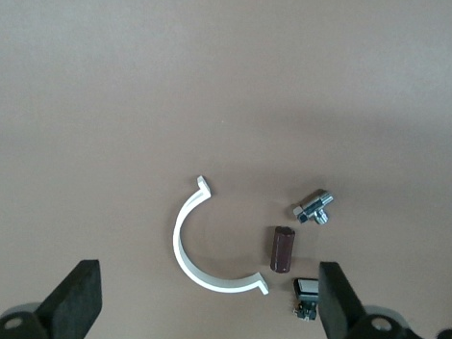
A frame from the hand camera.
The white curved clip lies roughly 41 centimetres from the fingertips.
